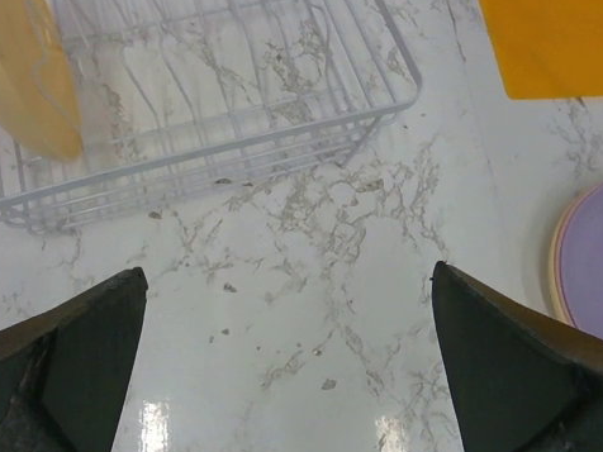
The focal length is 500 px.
deeper object, the point at (368,4) vs the point at (10,234) ... the point at (368,4)
the point at (359,134) distance from viewpoint ... 44.4 cm
the point at (184,219) depth value ... 40.0 cm
sensor-to-point at (428,146) distance ... 44.9 cm
distant one of the point at (419,365), the point at (568,4) ... the point at (568,4)
